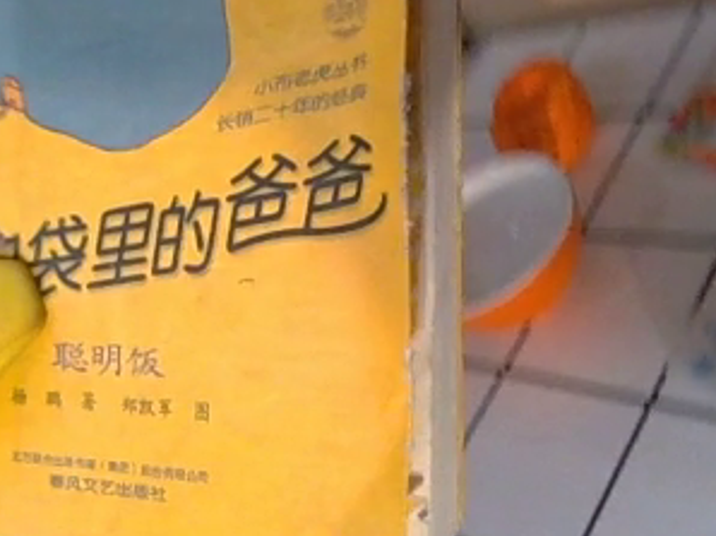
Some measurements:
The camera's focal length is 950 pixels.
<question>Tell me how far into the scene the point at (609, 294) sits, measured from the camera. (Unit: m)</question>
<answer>0.527 metres</answer>
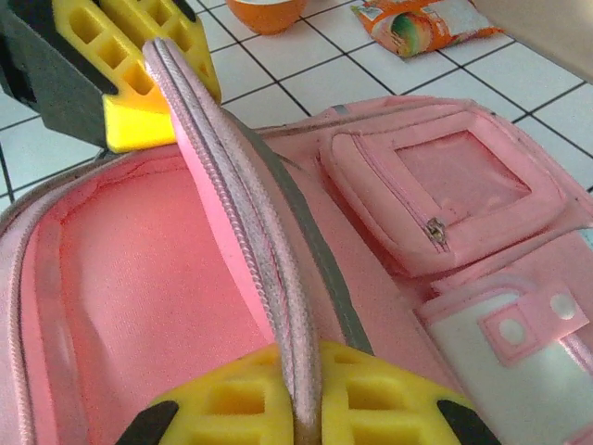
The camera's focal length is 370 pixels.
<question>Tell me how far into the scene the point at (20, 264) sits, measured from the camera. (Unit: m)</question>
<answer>0.155 metres</answer>
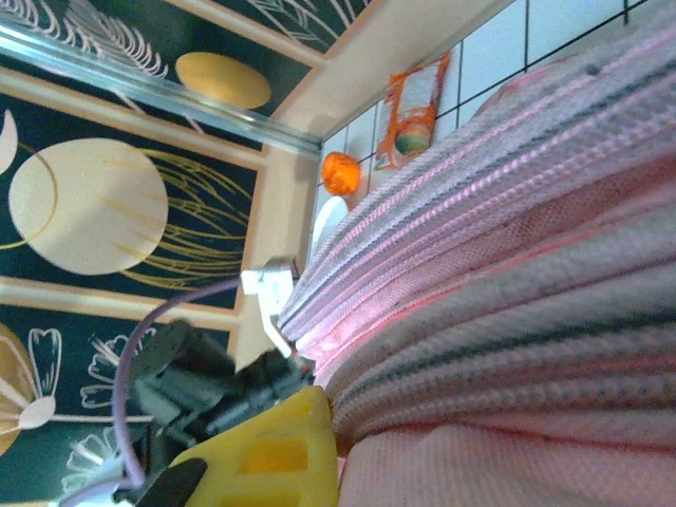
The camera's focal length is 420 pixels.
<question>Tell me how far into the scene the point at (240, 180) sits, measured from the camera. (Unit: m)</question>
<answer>0.897 metres</answer>
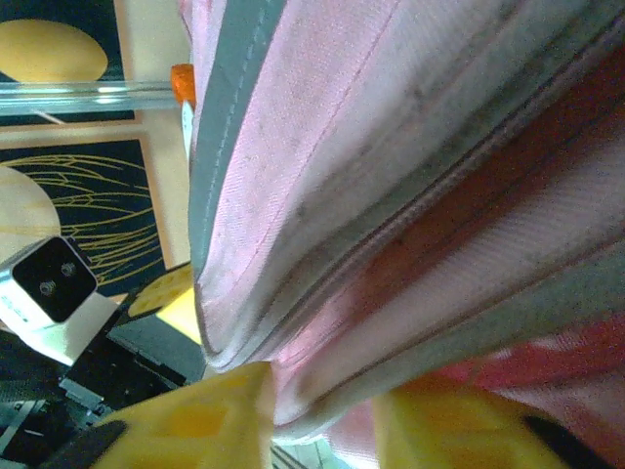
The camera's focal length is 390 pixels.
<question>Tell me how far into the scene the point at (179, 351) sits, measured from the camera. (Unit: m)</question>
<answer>0.214 metres</answer>
